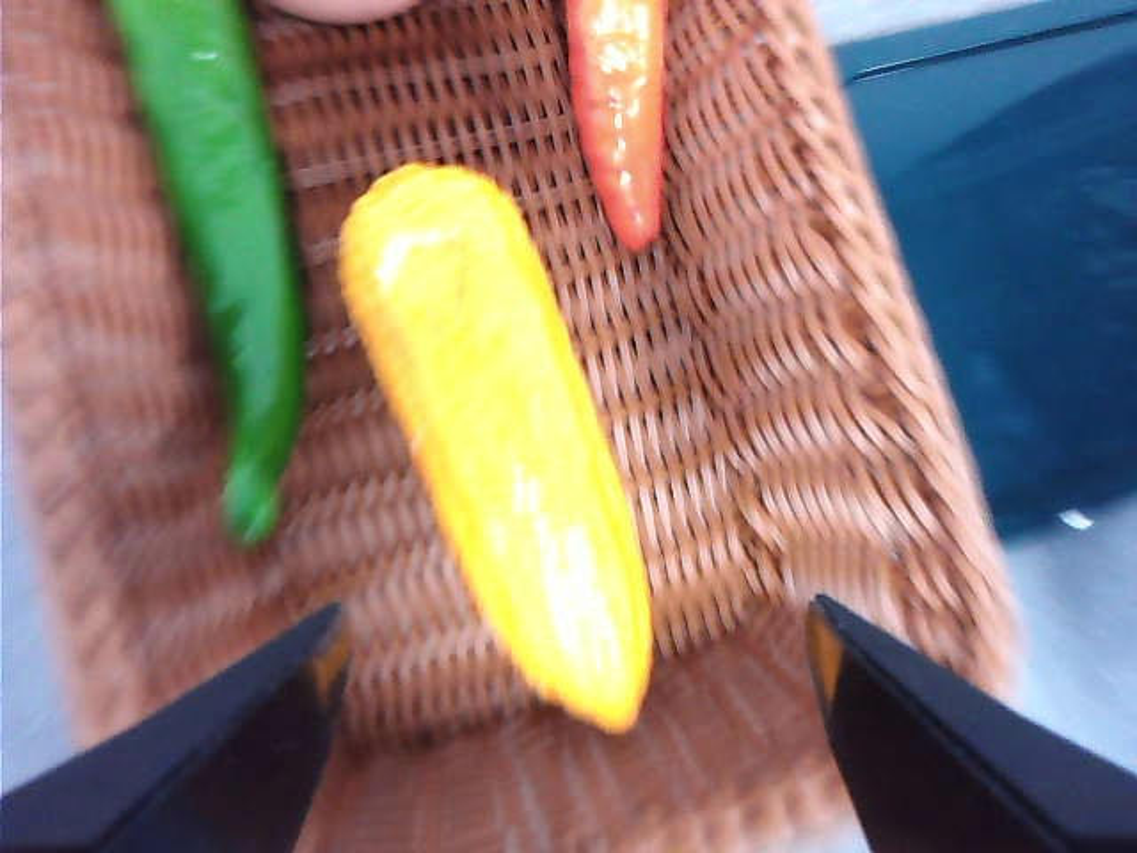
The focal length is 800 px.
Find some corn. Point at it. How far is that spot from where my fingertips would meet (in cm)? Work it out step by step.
Where the fingertips would meet: pixel (588, 621), depth ≈ 12.3 cm
Corn: pixel (500, 446), depth ≈ 18.9 cm
Forward = object depth - fingertip depth = 18.9 - 12.3 = 6.6 cm
Right of the fingertips ≈ -2.0 cm
Down from the fingertips ≈ -2.5 cm
Straight-line distance = sqrt(forward^2 + right^2 + down^2) = sqrt(6.6^2 + (-2.0)^2 + (-2.5)^2) = 7.3 cm
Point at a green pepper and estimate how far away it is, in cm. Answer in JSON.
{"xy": [222, 249], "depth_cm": 20.6}
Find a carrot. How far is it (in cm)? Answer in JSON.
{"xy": [617, 107], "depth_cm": 22.5}
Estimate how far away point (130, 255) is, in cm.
19.7
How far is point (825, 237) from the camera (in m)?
0.206
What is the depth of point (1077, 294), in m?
0.272
